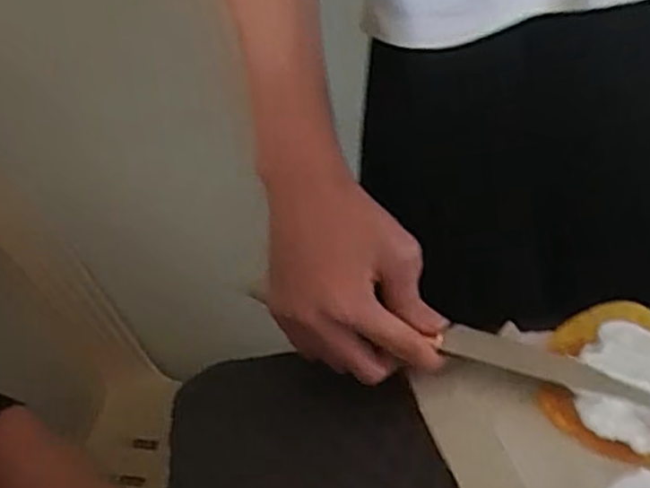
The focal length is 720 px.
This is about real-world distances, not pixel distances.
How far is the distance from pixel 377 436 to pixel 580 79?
0.284 metres

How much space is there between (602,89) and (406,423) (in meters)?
0.278

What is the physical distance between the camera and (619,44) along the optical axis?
1.570 ft

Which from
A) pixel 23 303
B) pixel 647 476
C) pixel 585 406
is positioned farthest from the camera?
pixel 23 303

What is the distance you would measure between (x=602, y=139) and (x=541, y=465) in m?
0.271

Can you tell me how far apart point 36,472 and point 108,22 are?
479 mm

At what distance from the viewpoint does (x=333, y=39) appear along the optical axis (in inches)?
22.68

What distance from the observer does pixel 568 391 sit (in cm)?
43.0

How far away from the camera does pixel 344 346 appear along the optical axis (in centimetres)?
42.7

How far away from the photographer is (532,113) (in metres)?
0.526

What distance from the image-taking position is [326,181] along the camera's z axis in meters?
0.440

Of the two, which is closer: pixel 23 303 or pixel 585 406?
pixel 585 406

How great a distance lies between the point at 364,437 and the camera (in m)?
0.425

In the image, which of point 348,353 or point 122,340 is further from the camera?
point 122,340

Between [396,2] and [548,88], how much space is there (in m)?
0.120

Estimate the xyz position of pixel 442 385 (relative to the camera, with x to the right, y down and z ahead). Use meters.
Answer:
(0.076, 0.091, 0.447)

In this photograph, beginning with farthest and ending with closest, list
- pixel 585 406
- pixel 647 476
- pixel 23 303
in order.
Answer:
pixel 23 303 > pixel 585 406 > pixel 647 476

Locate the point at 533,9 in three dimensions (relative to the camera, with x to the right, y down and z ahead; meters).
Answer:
(0.132, -0.145, 0.452)

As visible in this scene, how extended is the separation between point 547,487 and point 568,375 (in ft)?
0.297

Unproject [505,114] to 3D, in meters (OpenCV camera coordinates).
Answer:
(0.136, -0.095, 0.533)

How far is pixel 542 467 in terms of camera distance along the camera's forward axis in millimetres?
384

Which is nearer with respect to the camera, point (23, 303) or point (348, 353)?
point (348, 353)

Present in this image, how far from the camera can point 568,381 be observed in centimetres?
43.5
